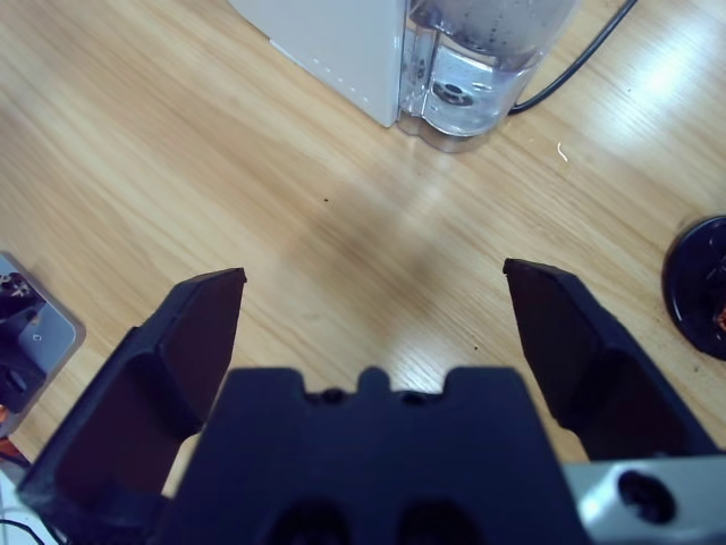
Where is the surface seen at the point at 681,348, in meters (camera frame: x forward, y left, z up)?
(0.247, -0.230, -0.044)

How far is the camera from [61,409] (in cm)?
25.2

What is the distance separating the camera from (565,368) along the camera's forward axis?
84 millimetres

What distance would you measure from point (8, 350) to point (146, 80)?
0.780 feet

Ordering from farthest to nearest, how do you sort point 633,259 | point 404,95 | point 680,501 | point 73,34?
point 73,34, point 633,259, point 404,95, point 680,501

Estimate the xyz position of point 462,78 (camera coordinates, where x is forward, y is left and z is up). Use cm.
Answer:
(19.0, -5.1, 11.8)

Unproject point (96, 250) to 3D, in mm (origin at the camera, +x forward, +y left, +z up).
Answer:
(264, 218, 30)

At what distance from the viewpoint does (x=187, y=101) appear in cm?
27.4

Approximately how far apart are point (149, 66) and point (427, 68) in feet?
0.793

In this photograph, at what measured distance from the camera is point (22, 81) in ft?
0.920

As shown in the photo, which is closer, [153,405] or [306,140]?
[153,405]

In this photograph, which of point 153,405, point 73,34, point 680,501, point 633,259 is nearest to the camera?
point 680,501

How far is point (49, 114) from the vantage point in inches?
10.88

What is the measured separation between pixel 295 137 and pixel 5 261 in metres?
0.250

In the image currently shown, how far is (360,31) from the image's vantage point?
18.8 cm

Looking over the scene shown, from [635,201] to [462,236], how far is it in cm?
13.7

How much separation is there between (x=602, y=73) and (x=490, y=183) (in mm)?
132

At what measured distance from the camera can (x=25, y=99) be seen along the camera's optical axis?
0.279 m

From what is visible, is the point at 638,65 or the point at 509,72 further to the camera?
the point at 638,65

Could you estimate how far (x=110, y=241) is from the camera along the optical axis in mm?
264

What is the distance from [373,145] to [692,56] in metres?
0.279

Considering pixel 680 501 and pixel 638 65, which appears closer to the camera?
pixel 680 501

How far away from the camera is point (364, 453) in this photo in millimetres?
45
